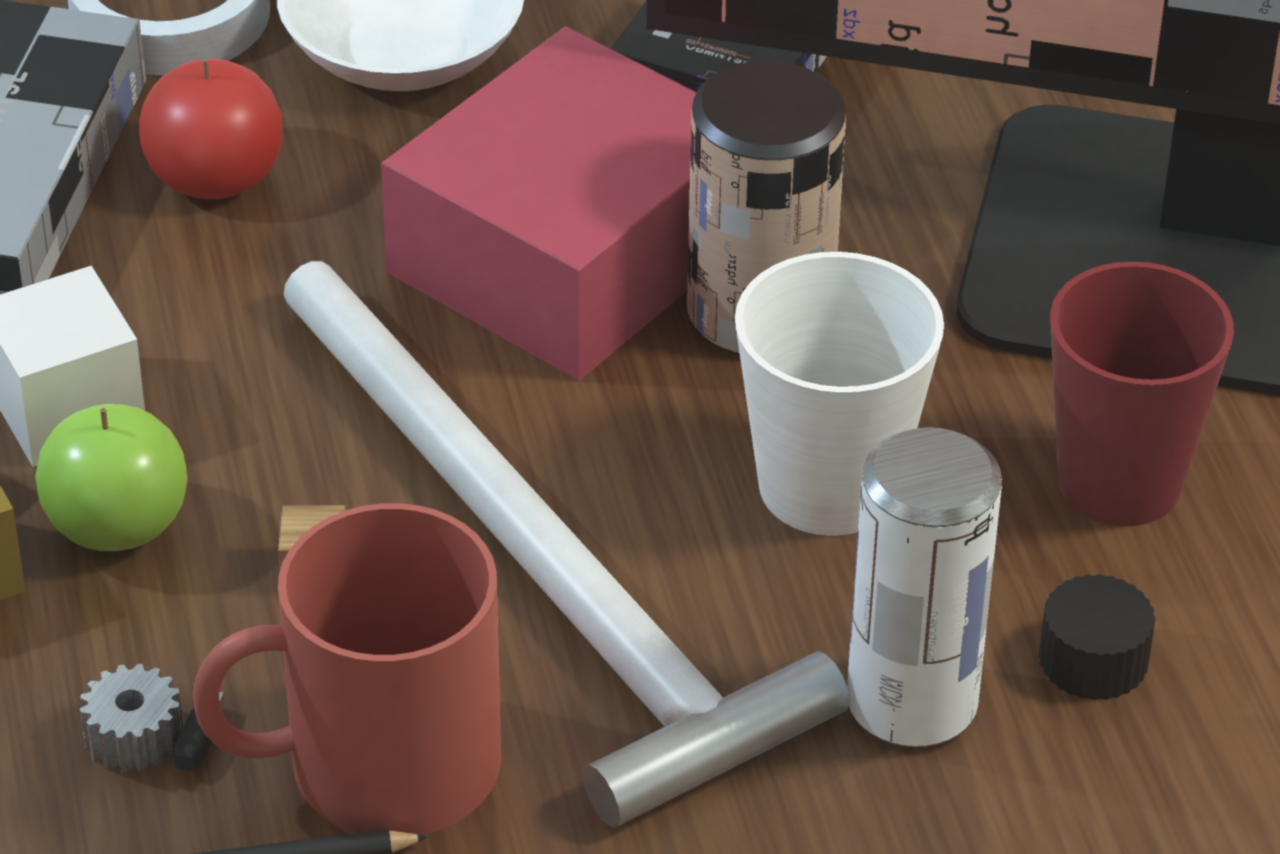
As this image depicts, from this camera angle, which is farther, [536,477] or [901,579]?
[536,477]

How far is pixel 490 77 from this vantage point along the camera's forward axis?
5.915ft

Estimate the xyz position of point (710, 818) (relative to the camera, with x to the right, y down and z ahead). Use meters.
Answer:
(0.028, 0.154, 1.469)

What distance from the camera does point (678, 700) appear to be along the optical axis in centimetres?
148.2

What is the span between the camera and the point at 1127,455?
1.550 meters

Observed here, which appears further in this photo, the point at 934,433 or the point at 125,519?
the point at 125,519

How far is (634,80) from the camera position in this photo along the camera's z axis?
1.697 metres

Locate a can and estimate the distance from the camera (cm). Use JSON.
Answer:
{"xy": [922, 585], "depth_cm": 142.7}

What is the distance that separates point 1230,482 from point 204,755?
0.457m

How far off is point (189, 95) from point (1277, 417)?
0.509 m

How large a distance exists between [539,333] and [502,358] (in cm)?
2.3

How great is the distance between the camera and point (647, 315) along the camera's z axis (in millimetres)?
1672

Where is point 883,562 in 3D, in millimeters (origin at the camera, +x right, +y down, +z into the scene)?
(93, 52, 1428)

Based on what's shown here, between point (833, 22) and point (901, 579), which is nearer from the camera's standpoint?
point (901, 579)

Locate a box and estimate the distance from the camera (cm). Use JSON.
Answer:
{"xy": [550, 202], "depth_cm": 163.5}

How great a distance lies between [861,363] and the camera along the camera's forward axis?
5.232 feet

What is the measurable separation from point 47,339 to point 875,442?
1.164 feet

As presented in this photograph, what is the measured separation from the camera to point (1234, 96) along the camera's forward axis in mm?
1640

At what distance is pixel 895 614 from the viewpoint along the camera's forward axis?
56.77 inches
